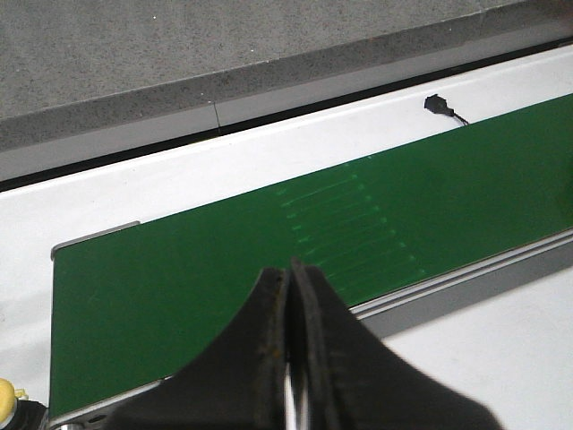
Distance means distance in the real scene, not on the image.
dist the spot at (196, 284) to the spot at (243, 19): 40.8 cm.
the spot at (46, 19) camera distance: 65.8 cm.
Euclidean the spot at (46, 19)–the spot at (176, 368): 59.0 cm.
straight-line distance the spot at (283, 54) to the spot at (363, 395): 51.7 cm.
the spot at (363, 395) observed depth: 6.2 cm.
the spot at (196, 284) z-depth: 35.4 cm.
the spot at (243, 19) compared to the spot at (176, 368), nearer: The spot at (176, 368).
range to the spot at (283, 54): 53.9 cm.
